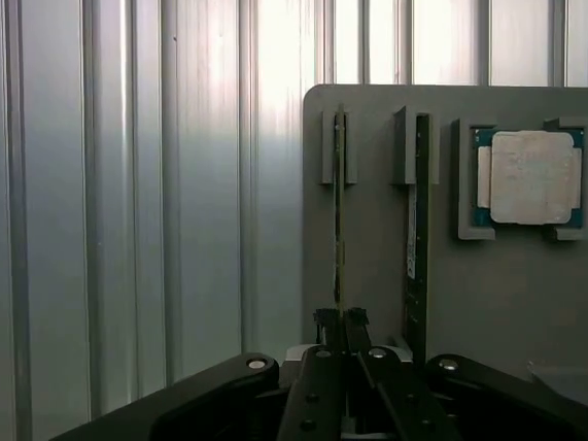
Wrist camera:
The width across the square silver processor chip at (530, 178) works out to 4.2 centimeters.
